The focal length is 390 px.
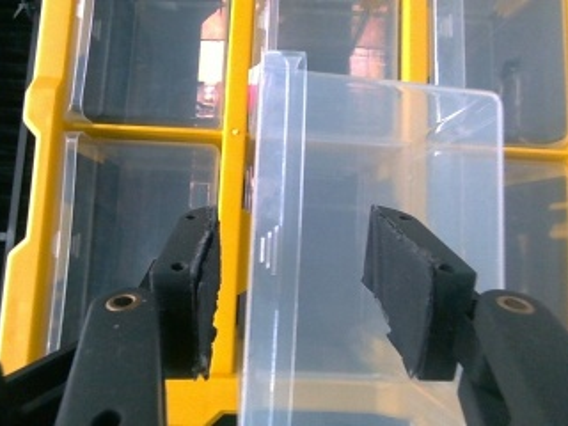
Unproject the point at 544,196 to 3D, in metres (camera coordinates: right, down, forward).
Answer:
(0.143, -0.009, 0.220)

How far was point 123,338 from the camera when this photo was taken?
6.0 centimetres

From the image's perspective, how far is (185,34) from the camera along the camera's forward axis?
217 mm

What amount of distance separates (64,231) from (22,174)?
142.6 centimetres

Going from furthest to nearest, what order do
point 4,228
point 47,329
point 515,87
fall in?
point 4,228 > point 515,87 > point 47,329

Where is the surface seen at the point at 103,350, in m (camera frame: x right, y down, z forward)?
(-0.028, 0.021, 0.057)

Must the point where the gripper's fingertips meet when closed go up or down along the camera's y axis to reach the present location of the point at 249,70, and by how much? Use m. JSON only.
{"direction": "up", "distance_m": 0.084}

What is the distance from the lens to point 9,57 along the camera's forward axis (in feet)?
4.51

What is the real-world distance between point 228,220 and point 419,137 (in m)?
0.10

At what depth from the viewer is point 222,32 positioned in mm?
217

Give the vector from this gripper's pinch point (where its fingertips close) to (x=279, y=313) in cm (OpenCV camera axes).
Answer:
(-0.4, 2.5, 1.1)

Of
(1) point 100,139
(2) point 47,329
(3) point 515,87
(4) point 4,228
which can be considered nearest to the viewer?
(2) point 47,329

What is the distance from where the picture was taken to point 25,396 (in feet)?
0.20

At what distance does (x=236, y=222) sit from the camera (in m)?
0.20

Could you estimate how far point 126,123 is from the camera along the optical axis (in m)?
0.20

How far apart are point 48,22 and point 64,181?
86 millimetres

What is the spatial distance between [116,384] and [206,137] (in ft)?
0.55

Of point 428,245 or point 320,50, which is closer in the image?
point 428,245

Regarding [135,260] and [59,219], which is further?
[135,260]

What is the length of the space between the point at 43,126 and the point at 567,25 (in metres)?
0.29

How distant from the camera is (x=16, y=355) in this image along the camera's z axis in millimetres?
172

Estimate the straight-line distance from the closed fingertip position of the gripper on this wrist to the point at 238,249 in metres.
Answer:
0.09

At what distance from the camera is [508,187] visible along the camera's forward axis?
218 millimetres

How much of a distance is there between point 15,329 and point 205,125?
0.14 meters

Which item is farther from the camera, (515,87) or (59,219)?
(515,87)

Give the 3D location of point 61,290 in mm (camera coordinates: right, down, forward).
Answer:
(-110, 38, 183)

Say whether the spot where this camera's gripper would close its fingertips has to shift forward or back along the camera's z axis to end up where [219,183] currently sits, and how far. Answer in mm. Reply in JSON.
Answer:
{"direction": "forward", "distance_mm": 90}
